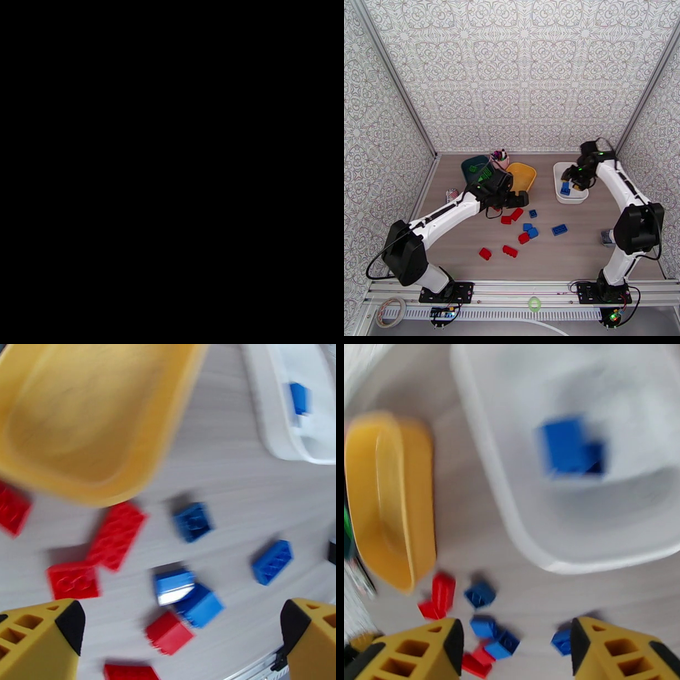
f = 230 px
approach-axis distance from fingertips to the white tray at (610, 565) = 65 millimeters
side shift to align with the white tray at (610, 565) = right: 63 millimeters
